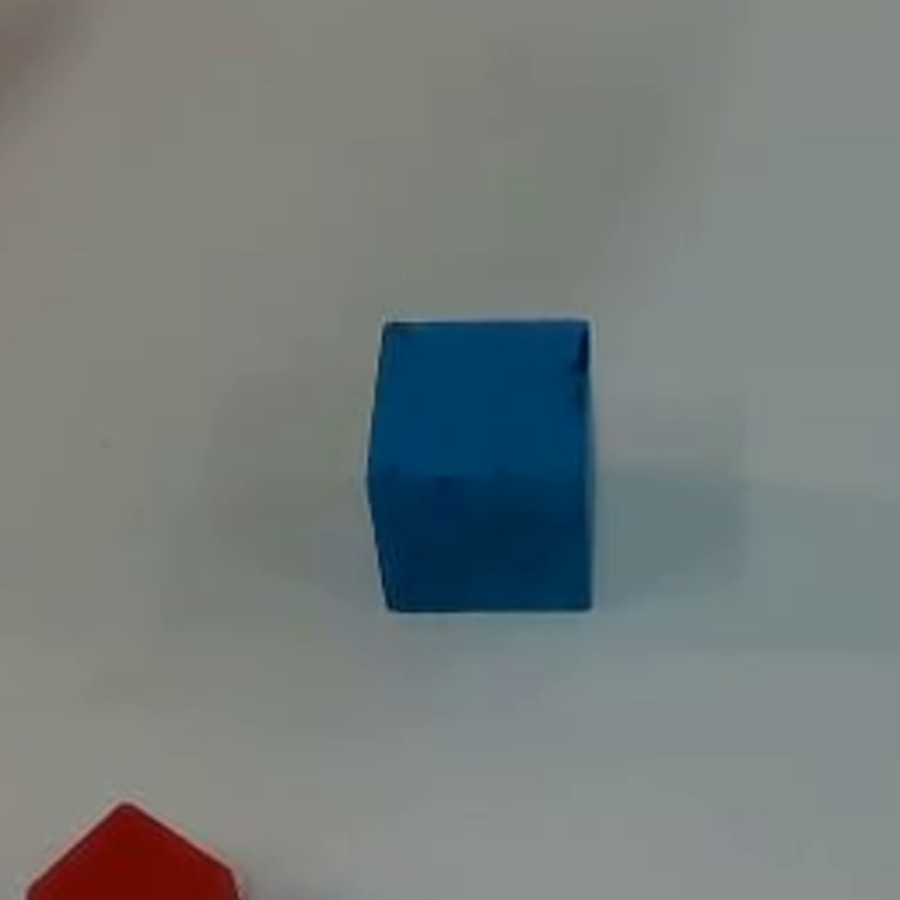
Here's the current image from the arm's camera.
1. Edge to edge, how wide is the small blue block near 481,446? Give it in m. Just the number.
0.049
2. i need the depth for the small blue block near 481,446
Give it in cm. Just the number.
47.3
